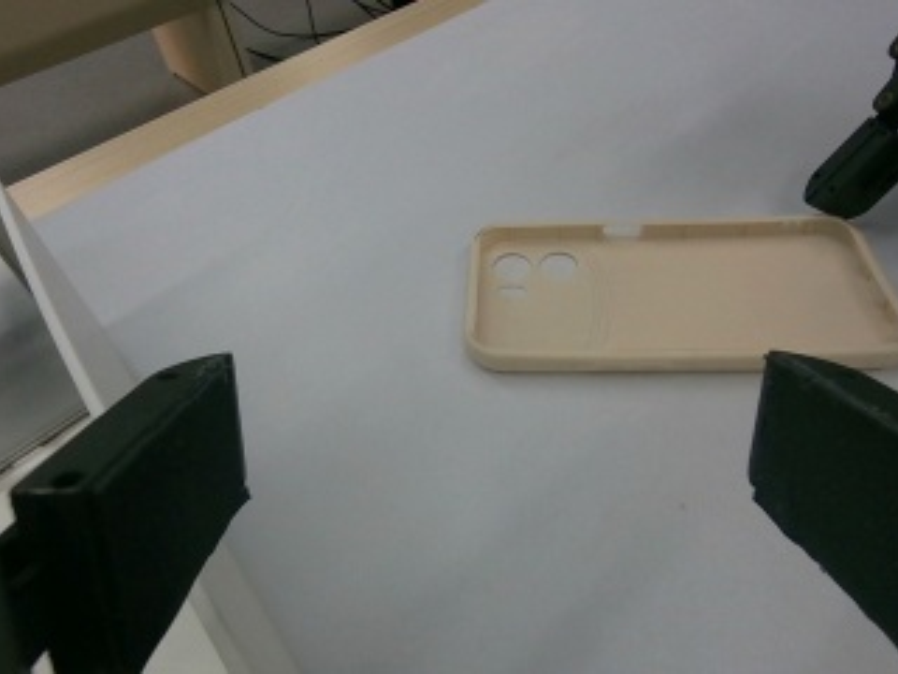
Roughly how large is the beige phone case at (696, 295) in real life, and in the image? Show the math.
True span ≈ 17.3 cm
Edge pixels: (469, 300), (889, 291)
Apparent span = √((889 - 469)² + (300 - 291)²) = 420 px
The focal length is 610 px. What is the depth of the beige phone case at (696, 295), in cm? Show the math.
Depth = focal length × true span / apparent span = 610 × 17.3 / 420 = 25.1 cm
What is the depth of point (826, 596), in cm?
17.8
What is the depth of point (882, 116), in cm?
25.6
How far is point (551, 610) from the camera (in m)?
0.183
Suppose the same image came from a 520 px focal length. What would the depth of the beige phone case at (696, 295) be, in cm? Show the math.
Depth = focal length × true span / apparent span = 520 × 17.3 / 420 = 21.4 cm
